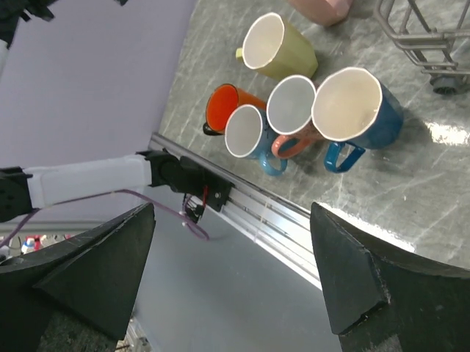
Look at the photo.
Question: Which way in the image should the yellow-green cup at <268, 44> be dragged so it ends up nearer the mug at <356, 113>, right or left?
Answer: Right

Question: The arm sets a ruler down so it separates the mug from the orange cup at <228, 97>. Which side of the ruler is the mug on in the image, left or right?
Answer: Right

